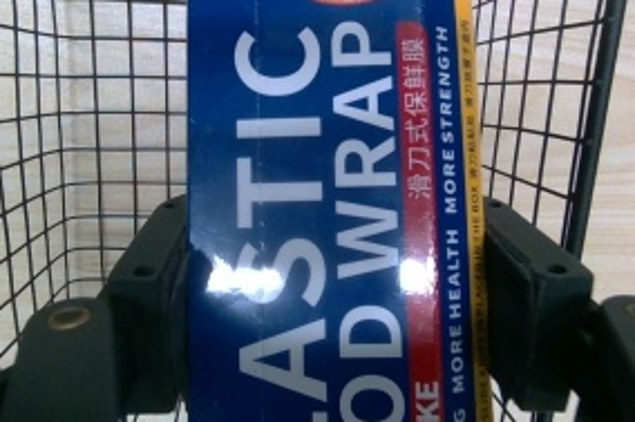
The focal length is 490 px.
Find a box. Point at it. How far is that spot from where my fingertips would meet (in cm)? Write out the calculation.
Where the fingertips would meet: at (323, 229), depth ≈ 11.4 cm
Box: at (338, 378), depth ≈ 7.1 cm
Forward = object depth − fingertip depth = 7.1 − 11.4 = -4.3 cm
Right of the fingertips ≈ -0.1 cm
Down from the fingertips ≈ 1.9 cm
Straight-line distance = √(forward² + right² + down²) = √((-4.3)² + (-0.1)² + 1.9²) = 4.7 cm
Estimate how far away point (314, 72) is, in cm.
7.2
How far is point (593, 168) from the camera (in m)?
0.108
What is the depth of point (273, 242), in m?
0.071
